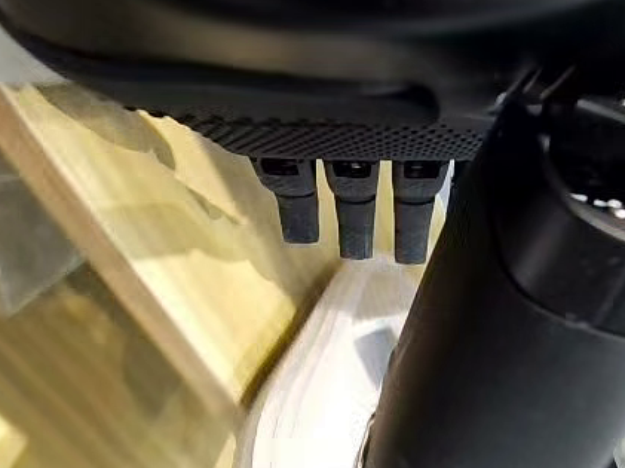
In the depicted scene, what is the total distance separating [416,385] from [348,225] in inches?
4.17

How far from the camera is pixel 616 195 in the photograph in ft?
0.142

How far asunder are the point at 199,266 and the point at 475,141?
117mm

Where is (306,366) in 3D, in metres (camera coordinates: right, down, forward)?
(-0.002, 0.054, 0.185)

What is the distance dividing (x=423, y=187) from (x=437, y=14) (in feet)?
0.344

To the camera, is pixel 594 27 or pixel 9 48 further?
pixel 9 48

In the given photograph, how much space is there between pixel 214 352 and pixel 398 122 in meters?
0.128

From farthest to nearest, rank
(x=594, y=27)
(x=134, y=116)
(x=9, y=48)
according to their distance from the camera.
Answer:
(x=134, y=116)
(x=9, y=48)
(x=594, y=27)

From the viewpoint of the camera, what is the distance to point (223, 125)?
8.5 centimetres

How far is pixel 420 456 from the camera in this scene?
6.3 centimetres

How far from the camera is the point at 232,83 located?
6.1 cm

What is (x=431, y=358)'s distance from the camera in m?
0.058

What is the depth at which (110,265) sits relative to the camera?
0.144 meters

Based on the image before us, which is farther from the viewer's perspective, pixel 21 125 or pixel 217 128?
pixel 21 125

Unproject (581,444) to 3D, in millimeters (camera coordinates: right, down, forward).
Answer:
(34, 27, 52)

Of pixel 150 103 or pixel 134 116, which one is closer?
pixel 150 103

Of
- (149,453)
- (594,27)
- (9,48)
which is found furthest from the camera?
(149,453)

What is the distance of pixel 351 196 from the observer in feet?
0.493

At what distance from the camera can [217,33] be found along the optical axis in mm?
53

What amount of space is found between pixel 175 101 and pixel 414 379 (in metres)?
0.051

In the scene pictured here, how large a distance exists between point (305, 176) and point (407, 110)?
8.3cm

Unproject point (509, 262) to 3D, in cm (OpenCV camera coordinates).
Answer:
(2.2, 0.3, 4.6)

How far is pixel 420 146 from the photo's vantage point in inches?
3.43
